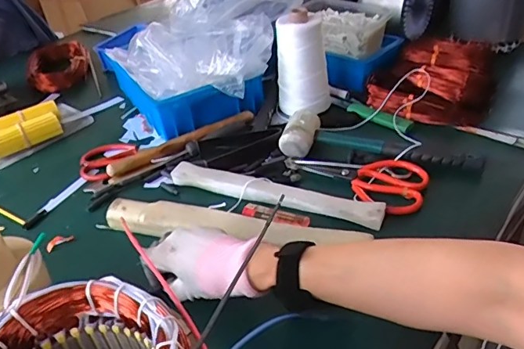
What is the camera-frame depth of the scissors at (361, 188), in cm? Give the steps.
Edges: (303, 169), (424, 169)
True size across the view ~ 17.0 cm
Size in pixels = 424 - 303 = 121 px
Focal length ~ 470 px
Depth = focal length * true size / size in pixels = 470 * 17.0 / 121 = 66.0 cm
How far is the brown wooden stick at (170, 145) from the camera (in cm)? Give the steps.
Edges: (106, 173), (253, 114)
True size across the view ~ 25.0 cm
Size in pixels = sqrt((253 - 106)**2 + (173 - 114)**2) = 158 px
Depth = focal length * true size / size in pixels = 470 * 25.0 / 158 = 74.4 cm
